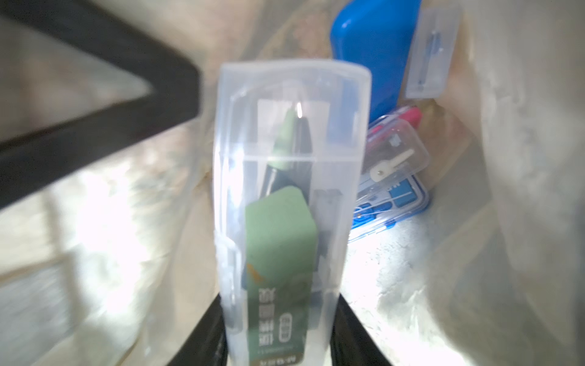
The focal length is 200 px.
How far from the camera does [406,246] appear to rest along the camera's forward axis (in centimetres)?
19.3

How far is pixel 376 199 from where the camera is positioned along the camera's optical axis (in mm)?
191

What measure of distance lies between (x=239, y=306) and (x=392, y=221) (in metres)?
0.167

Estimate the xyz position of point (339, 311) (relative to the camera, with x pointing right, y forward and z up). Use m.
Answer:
(0.021, 0.077, -0.045)

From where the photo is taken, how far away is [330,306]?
79 mm

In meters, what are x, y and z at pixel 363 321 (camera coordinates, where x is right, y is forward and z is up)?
(0.079, 0.204, -0.128)

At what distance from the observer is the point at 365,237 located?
0.208m

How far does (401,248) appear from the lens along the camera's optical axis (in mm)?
195

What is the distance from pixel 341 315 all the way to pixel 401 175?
0.144m

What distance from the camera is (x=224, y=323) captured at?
77 millimetres

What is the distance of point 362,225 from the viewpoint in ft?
0.652

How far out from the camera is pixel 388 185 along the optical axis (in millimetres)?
186

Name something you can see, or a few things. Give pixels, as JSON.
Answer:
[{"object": "blue case", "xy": [376, 53]}]
